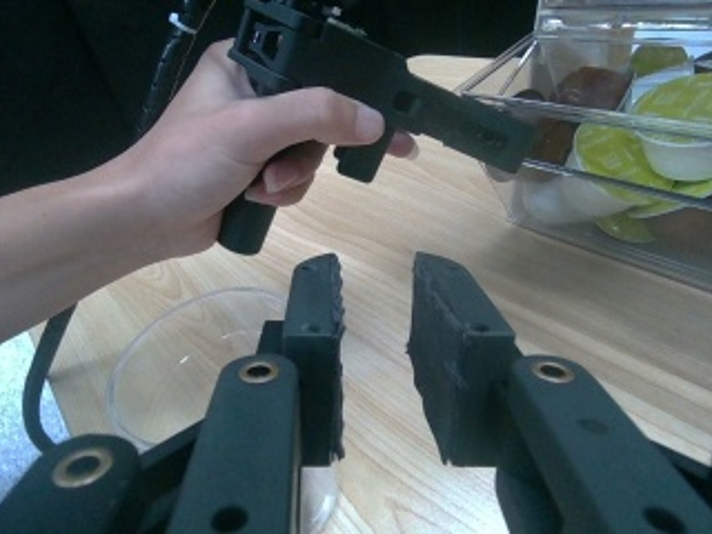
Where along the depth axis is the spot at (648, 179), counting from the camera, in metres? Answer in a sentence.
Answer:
The distance from the camera to the spot at (648, 179) is 0.246 m.
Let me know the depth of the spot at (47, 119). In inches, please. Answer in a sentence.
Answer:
The camera is separated from the spot at (47, 119) by 41.1 in.
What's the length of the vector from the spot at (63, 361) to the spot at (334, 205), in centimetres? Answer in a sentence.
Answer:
The vector from the spot at (63, 361) to the spot at (334, 205) has a length of 23.4 cm.
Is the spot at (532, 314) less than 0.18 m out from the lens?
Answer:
no
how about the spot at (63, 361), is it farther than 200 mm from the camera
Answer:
yes
